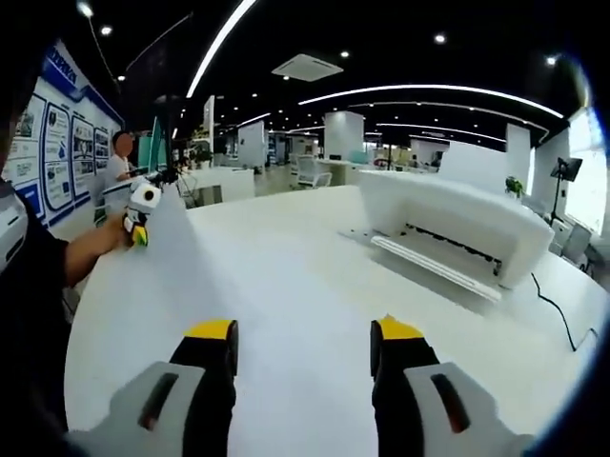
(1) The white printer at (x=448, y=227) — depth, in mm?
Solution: roughly 318 mm
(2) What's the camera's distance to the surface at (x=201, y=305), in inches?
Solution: roughly 9 in
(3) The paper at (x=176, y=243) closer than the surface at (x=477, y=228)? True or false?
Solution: false
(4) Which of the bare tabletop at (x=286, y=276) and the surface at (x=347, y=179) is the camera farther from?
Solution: the surface at (x=347, y=179)
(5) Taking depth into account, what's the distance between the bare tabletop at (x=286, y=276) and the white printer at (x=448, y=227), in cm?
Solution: roughly 32 cm
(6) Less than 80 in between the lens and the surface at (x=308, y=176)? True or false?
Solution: false
